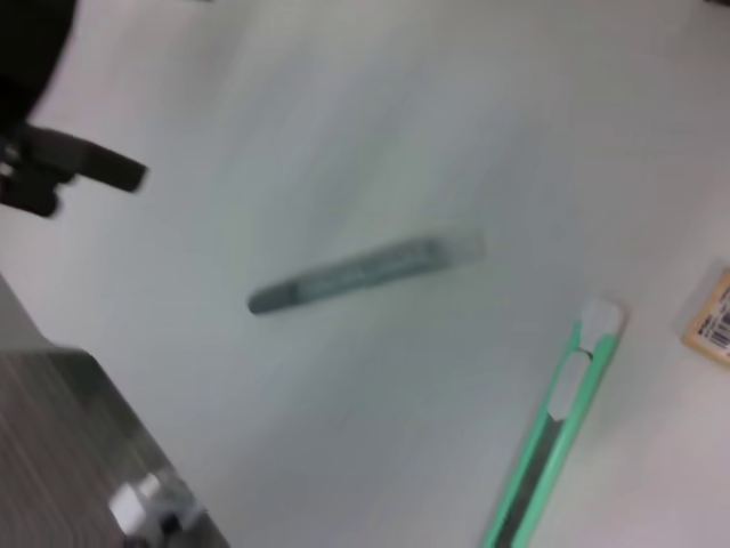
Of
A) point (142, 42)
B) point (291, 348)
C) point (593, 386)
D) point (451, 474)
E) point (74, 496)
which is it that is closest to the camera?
point (593, 386)

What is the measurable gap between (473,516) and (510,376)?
0.06 metres

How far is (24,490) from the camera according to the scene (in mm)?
1221

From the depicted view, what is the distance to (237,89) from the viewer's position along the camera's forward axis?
396 mm

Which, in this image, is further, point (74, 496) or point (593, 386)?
point (74, 496)

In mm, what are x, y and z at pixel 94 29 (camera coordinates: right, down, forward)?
(-192, -170, 480)

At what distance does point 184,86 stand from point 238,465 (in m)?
0.23

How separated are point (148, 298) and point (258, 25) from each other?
0.558 ft

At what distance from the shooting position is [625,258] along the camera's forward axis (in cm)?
27.0

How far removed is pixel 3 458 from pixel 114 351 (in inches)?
40.62

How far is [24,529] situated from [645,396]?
1.24 m

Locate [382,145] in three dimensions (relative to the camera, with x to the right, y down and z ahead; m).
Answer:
(0.005, -0.064, 0.337)

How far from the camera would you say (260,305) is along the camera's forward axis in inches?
13.96

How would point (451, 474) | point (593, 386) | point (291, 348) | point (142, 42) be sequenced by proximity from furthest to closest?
point (142, 42), point (291, 348), point (451, 474), point (593, 386)

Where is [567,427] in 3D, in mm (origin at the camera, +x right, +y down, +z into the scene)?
(74, 58, 265)

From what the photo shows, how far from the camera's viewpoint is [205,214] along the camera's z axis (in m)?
0.40

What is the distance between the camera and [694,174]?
0.858ft

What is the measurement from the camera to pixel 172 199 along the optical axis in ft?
1.35

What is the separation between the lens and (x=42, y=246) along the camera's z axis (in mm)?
475

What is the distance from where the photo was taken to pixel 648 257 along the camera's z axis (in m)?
0.27

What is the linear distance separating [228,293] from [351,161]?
0.331 feet

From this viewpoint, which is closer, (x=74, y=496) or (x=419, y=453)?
(x=419, y=453)

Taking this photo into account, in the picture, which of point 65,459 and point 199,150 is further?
point 65,459
